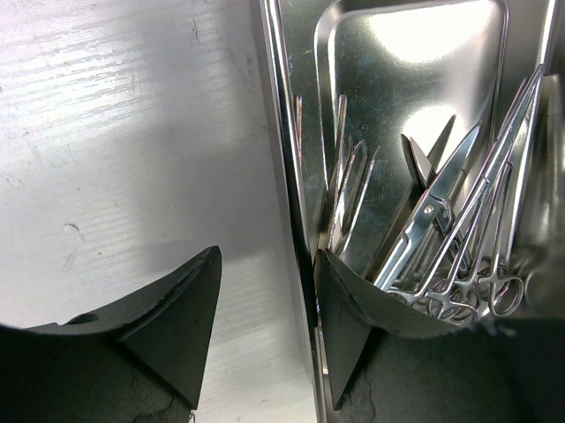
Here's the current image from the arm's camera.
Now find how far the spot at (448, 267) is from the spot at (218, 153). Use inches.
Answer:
Around 5.7 inches
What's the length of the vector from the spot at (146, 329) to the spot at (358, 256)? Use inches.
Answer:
Around 5.2 inches
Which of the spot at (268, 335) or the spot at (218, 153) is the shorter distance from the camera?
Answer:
The spot at (218, 153)
